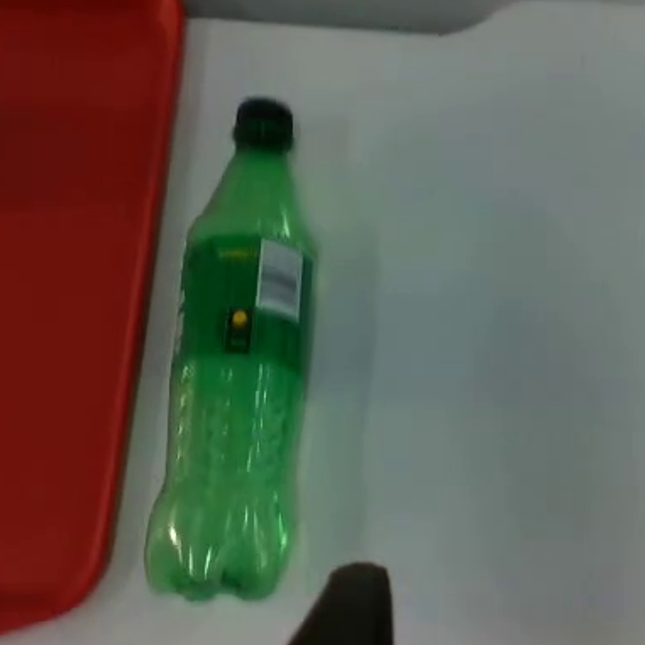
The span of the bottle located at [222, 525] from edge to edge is 5.8 cm.
